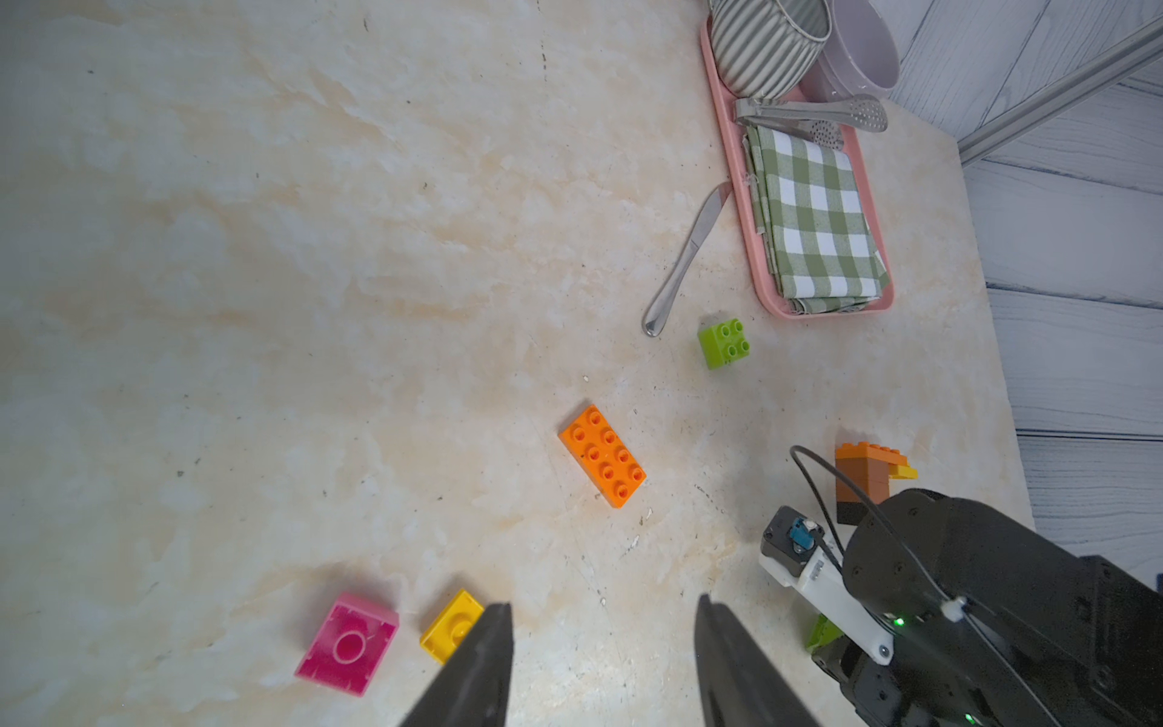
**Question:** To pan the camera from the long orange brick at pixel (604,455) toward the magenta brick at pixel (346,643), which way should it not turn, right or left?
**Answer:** right

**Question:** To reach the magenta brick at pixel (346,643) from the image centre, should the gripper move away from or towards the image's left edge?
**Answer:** towards

